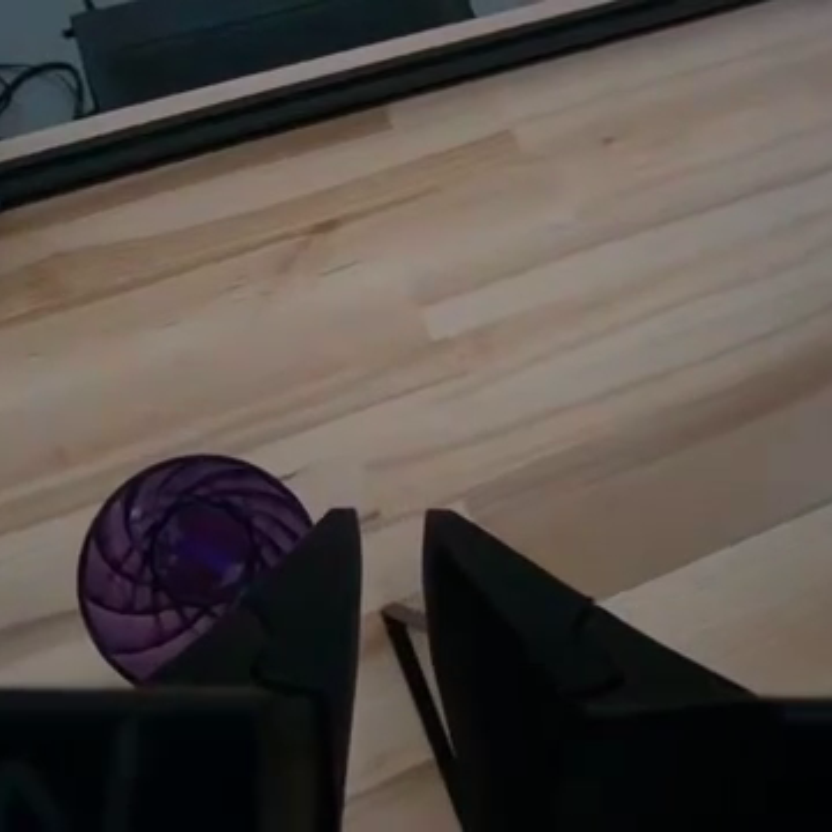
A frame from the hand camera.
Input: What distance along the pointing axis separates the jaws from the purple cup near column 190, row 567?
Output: 14.5 cm along the approach axis.
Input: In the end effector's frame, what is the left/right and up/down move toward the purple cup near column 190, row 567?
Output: Move the gripper 6.1 cm left and 8.9 cm down.
